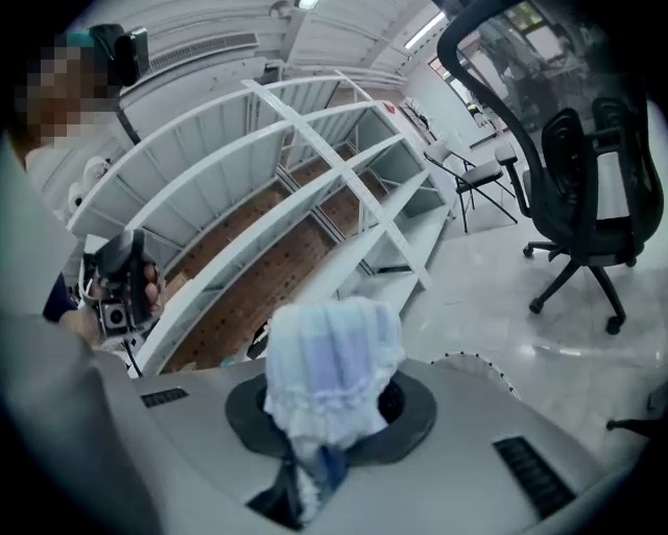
Input: Find the distance between pixel (x=288, y=289) and pixel (x=206, y=334).
a. 74.3 cm
b. 142.7 cm
c. 38.7 cm
Output: a
Input: Camera distance of pixel (x=206, y=334)?
a. 94.2 cm
b. 61.7 cm
c. 143.8 cm
Output: a
Input: i need the depth for pixel (x=323, y=219)
a. 133.8 cm
b. 666.1 cm
c. 228.4 cm
d. 390.1 cm
Output: a
Input: distance from camera to pixel (x=209, y=198)?
a. 109.4 cm
b. 72.7 cm
Output: b
Input: Straight-line distance, pixel (x=288, y=265) to pixel (x=332, y=134)?
a. 265.8 cm
b. 125.4 cm
Output: b
Input: What's the distance to pixel (x=288, y=289) from the camera position?
a. 76.4 cm
b. 123.6 cm
Output: b
Input: camera to pixel (x=264, y=192) distance pls
a. 118.2 cm
b. 82.6 cm
Output: a
Input: How far away from the viewer does pixel (x=288, y=265) sit?
a. 61.3 cm
b. 30.0 cm
c. 124.9 cm
Output: c
